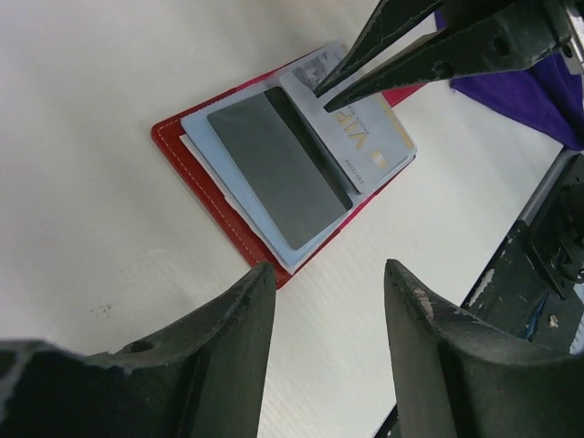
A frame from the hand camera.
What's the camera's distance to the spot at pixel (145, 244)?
I'd estimate 19 cm.
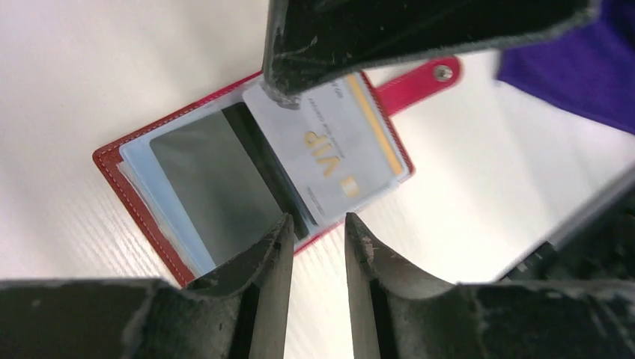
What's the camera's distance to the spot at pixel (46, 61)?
I'd estimate 16 cm.
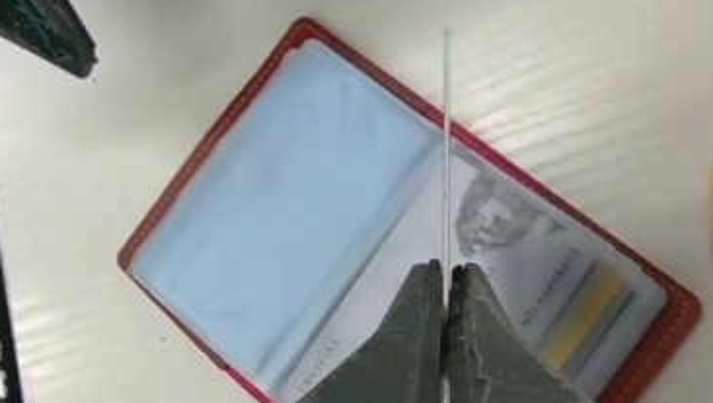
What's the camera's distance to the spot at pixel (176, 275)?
I'd estimate 27 cm.
